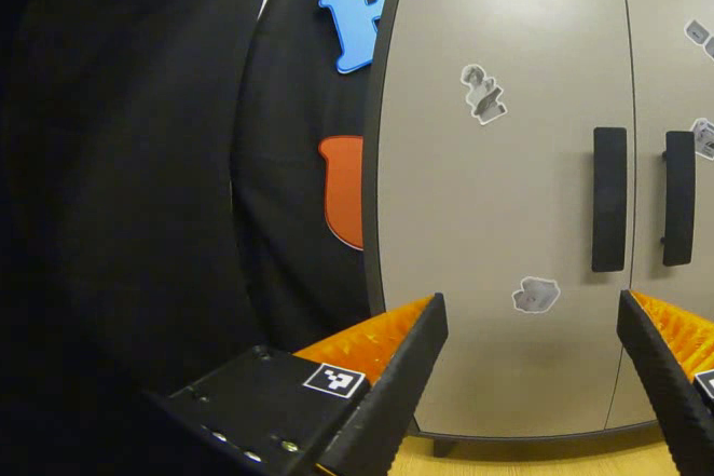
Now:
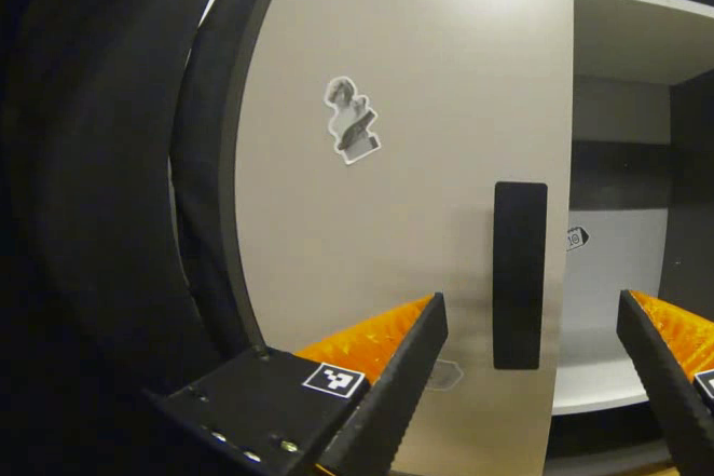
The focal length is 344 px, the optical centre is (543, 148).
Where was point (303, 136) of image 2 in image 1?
[444, 109]
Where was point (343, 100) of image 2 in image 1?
[476, 81]
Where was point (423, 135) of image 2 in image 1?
[537, 106]
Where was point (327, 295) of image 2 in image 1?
[457, 230]
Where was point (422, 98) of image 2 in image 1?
[534, 82]
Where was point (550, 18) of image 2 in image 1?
[619, 34]
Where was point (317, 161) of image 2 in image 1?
[457, 126]
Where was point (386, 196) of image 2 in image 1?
[512, 149]
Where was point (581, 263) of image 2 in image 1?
hidden
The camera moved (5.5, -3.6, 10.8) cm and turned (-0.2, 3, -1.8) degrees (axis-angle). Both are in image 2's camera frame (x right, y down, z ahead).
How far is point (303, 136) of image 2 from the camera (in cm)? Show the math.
In image 1: (444, 109)
Lens distortion: too large to triangulate
Estimated depth ≈ 19.2 cm
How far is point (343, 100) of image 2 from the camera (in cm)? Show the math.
In image 1: (476, 81)
Lens distortion: too large to triangulate
Estimated depth ≈ 19.9 cm
